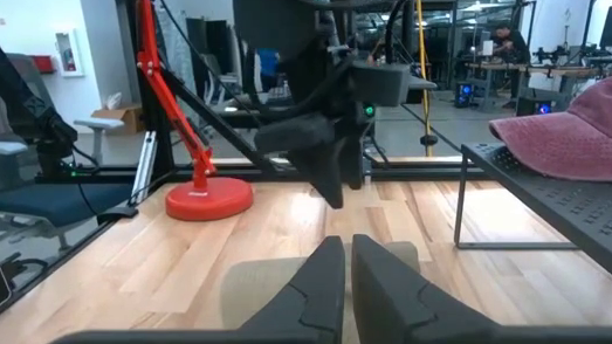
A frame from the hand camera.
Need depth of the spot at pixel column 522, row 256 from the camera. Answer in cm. 46.8 centimeters
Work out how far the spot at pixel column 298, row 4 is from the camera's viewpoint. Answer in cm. 26.1 centimeters
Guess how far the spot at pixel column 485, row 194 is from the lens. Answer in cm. 66.8 centimeters
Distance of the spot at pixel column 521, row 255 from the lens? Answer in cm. 47.1 centimeters
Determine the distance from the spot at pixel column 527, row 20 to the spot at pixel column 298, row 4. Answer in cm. 536.8 centimeters
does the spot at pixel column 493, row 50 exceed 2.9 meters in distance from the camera Yes
